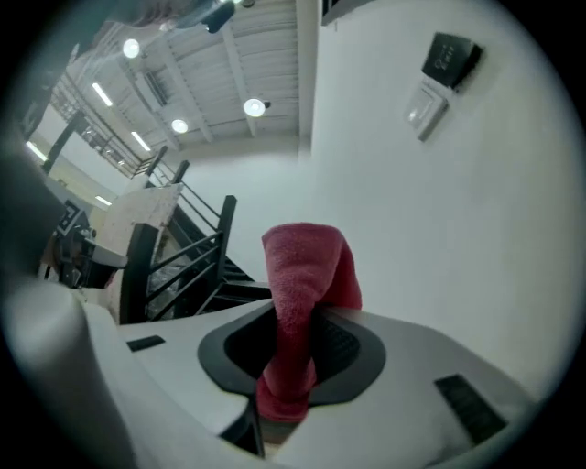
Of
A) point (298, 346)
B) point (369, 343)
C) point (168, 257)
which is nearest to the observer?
point (369, 343)

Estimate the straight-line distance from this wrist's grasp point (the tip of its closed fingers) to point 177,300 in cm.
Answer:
146.5

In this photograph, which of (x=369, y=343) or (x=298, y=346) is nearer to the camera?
(x=369, y=343)

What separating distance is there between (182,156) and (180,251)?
533.7 cm

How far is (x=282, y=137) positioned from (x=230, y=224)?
12.546 feet

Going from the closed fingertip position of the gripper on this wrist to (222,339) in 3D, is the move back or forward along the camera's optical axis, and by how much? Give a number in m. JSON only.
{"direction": "back", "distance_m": 0.056}

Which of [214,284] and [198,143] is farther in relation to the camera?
[198,143]

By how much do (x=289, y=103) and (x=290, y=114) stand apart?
1.331 feet

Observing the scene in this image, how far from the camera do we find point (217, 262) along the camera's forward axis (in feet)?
5.407

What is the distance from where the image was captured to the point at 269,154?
3.897 m

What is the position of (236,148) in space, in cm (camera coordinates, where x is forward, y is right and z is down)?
(406.3, -188.7, -268.9)

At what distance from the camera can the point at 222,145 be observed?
417.0 centimetres

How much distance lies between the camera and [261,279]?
2647mm

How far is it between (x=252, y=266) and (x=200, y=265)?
4.080 ft

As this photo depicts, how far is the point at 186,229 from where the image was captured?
211.9cm

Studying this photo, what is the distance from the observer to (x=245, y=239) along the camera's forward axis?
2.962 meters

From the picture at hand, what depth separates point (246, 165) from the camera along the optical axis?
3.761 meters

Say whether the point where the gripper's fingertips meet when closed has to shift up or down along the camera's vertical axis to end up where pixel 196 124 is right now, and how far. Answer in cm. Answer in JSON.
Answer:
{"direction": "up", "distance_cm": 372.5}

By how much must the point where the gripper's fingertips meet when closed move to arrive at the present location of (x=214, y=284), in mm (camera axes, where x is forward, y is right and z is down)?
(1465, -1003, 664)

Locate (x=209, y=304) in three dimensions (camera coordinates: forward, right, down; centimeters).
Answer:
(129.0, -93.6, 84.6)

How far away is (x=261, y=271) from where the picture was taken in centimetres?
270.3

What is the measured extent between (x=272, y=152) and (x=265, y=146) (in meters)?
0.452

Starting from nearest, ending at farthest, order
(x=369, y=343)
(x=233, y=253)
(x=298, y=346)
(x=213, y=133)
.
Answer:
(x=369, y=343)
(x=298, y=346)
(x=233, y=253)
(x=213, y=133)

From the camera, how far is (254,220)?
3.118 m

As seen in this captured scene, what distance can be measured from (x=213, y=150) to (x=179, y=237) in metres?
3.740

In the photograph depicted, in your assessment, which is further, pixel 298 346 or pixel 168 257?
pixel 168 257

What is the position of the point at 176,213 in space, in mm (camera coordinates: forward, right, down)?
(2175, -2238, -289)
